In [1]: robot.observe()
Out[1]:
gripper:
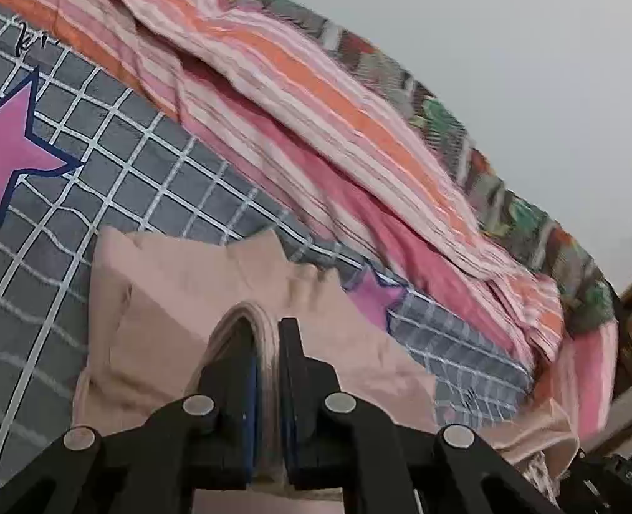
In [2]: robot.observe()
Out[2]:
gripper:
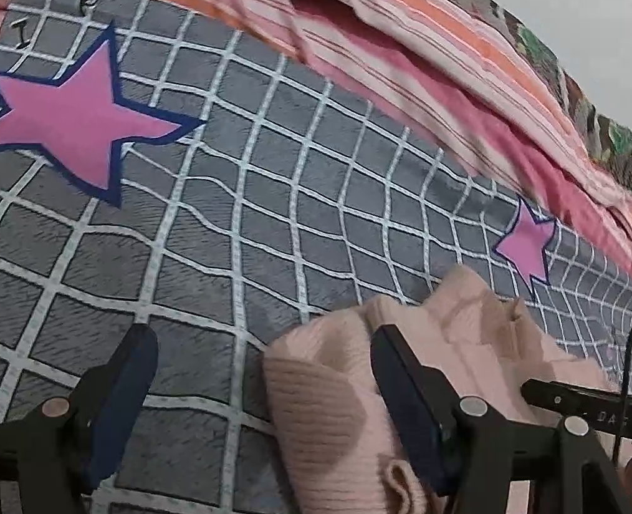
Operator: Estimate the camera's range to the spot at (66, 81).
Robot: about 22.6 centimeters
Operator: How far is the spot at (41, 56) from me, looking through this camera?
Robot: about 21.9 centimeters
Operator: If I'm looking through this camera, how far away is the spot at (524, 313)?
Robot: about 32.3 centimeters
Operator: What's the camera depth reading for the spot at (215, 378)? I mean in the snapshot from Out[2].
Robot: about 14.0 centimeters
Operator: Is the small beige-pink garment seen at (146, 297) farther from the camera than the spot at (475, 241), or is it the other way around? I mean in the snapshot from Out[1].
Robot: the spot at (475, 241)
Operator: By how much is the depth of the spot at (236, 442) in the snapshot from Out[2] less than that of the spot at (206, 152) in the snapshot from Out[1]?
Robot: 24.5 centimeters
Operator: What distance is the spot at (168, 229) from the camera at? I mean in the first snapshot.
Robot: about 36.0 centimeters
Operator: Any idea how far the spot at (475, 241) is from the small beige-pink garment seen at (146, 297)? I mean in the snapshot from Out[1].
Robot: about 52.2 centimeters
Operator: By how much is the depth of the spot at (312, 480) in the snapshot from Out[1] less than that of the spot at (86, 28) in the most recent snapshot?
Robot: 16.1 centimeters
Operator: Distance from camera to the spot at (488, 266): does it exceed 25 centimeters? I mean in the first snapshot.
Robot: yep
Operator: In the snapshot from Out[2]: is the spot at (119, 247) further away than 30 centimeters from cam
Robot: nope
